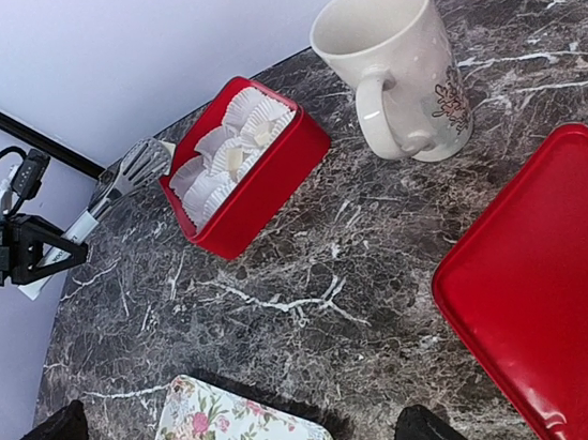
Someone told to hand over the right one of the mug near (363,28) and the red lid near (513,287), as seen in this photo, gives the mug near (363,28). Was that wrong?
yes
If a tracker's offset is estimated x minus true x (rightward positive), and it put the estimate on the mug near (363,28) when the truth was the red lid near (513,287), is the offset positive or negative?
negative
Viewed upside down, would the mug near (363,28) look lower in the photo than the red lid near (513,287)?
yes
